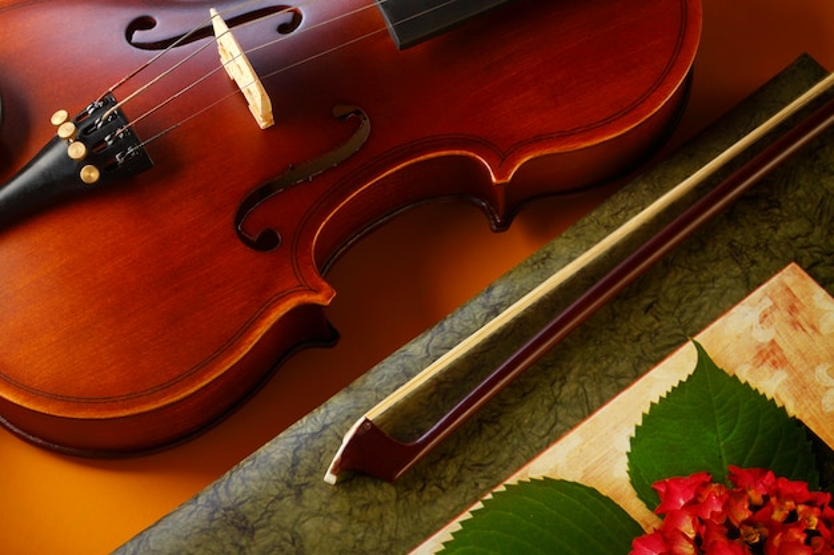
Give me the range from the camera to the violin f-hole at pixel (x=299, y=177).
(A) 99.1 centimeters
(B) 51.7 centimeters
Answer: B
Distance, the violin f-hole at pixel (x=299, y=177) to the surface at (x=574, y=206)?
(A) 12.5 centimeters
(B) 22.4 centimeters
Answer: A
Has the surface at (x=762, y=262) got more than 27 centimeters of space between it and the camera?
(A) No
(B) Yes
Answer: B
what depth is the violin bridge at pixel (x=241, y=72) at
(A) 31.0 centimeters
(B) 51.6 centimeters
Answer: B
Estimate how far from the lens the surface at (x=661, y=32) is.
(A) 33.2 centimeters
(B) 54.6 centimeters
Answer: B
